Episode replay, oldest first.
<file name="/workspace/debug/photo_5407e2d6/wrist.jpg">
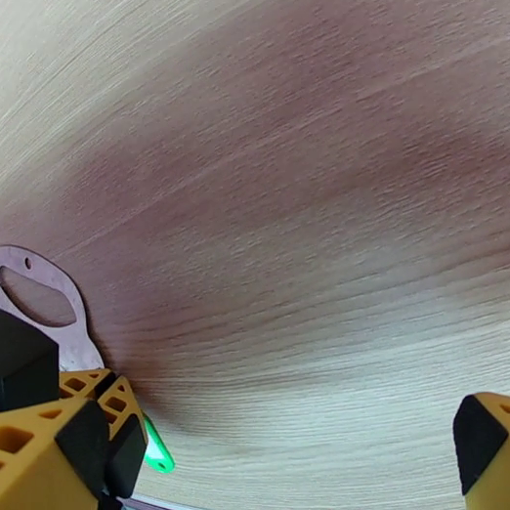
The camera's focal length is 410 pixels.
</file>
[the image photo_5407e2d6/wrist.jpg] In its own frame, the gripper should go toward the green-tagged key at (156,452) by 3.0 inches to the left and 5.6 inches down.
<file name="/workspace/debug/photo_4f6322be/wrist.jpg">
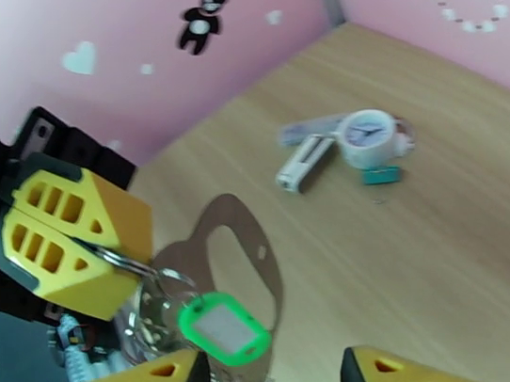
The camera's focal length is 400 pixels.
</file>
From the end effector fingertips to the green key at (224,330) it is 1.7 inches.
